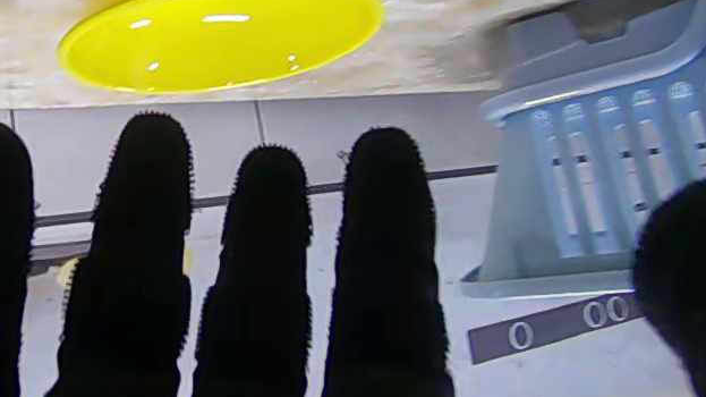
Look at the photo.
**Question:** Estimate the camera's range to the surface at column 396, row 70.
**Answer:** 0.591 m

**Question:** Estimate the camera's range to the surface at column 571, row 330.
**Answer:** 0.814 m

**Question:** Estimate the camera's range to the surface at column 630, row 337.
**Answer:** 0.869 m

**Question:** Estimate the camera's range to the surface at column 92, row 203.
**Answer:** 0.496 m

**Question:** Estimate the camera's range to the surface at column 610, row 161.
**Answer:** 0.451 m

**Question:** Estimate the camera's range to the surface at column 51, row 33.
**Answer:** 0.334 m

